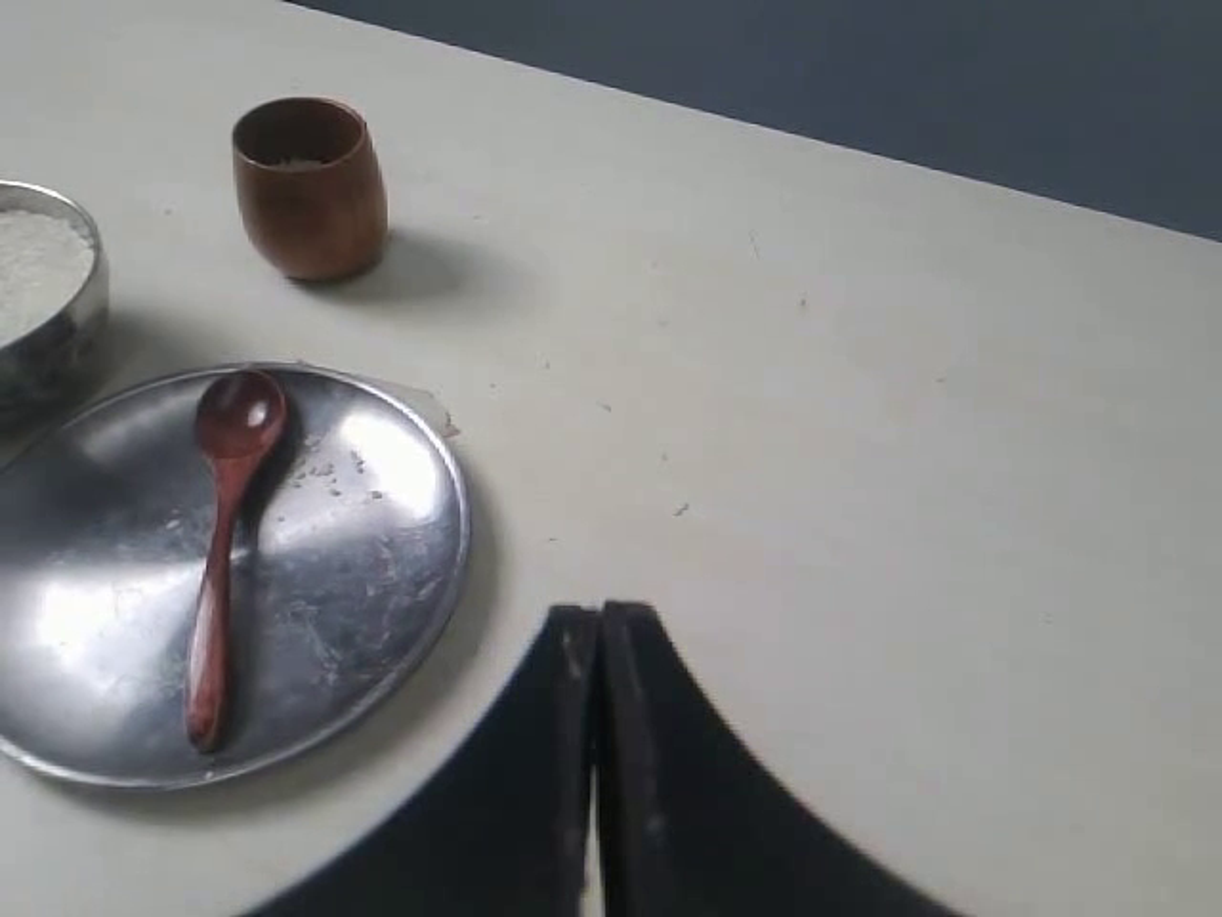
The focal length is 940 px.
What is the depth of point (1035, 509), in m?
0.44
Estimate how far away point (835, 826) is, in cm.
33.5
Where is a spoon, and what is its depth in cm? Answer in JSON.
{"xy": [243, 409], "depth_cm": 43.0}
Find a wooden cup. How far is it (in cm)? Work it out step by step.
Location: (308, 176)
Endpoints: (291, 99), (328, 280)
Apparent span = sqrt((328 - 291)^2 + (280 - 99)^2) = 185 px
True span ≈ 9.4 cm
Distance = focal length * true span / apparent span = 940 * 9.4 / 185 = 47.8 cm
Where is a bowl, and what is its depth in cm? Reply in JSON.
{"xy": [48, 363], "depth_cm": 40.2}
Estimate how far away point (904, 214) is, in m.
0.60
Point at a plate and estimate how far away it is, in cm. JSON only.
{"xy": [354, 533], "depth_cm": 40.1}
